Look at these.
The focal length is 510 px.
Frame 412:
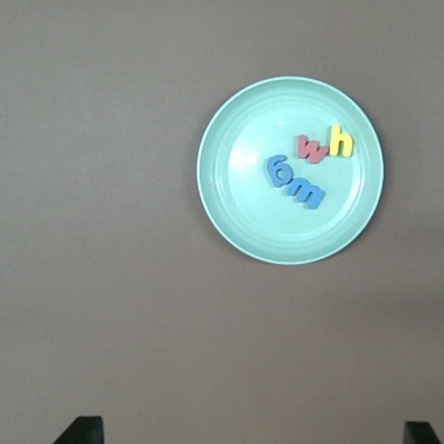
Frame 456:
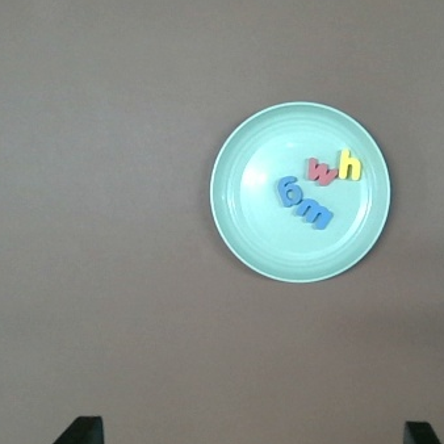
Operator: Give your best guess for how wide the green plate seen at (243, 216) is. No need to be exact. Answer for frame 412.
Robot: 0.20 metres
